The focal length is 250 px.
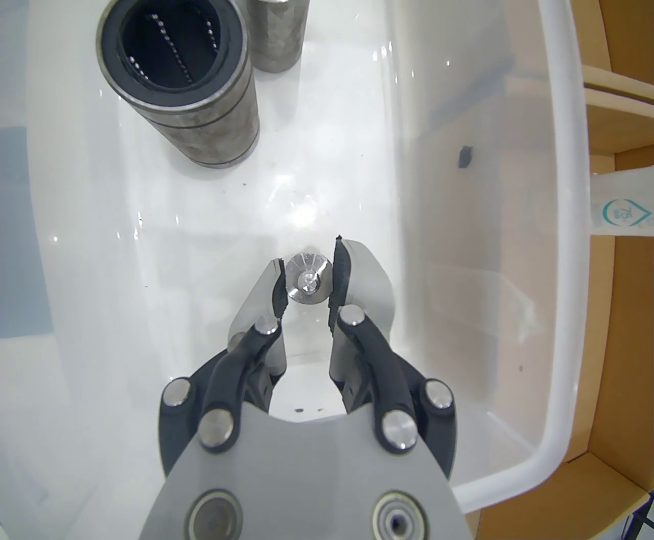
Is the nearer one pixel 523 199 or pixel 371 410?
pixel 371 410

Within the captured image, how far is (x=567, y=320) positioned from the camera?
0.079 meters

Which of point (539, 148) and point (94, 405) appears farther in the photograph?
point (94, 405)

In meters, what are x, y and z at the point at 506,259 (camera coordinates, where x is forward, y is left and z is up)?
(0.098, -0.078, 0.000)

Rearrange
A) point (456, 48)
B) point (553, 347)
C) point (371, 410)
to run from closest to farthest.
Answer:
point (371, 410)
point (553, 347)
point (456, 48)

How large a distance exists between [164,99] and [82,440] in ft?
0.721

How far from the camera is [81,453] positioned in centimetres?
15.0

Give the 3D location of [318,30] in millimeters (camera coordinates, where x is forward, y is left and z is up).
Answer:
(146, 1, 144)

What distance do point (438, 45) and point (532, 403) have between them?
0.172m

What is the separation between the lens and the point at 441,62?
0.382 ft

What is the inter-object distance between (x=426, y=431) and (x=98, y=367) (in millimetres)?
190

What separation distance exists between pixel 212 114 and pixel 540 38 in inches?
4.57

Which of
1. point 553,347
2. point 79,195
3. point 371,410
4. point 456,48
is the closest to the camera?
point 371,410

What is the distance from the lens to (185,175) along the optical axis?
0.142m

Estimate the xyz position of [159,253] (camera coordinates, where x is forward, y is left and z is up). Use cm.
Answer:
(14.5, 9.7, 0.3)

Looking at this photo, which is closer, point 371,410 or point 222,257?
point 371,410

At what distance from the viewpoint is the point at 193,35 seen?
91 millimetres

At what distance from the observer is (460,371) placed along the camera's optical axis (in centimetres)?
13.3

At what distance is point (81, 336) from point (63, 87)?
0.479ft

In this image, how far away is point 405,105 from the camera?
0.151m

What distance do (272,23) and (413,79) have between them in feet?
0.282

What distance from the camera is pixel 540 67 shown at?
0.239ft

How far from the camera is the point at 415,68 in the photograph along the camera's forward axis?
138 mm
